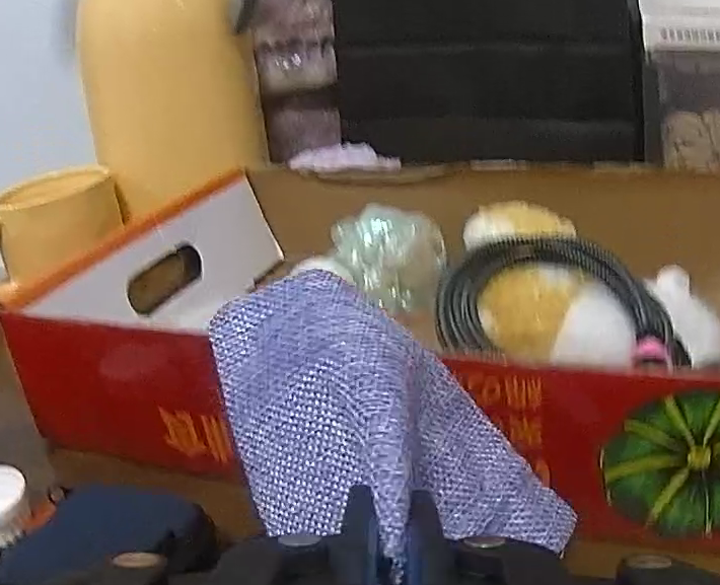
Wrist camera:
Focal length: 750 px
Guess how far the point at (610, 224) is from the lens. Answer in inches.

16.4 in

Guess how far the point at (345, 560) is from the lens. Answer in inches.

3.7 in

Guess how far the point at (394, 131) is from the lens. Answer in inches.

25.4 in

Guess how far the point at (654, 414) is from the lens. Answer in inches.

8.3 in

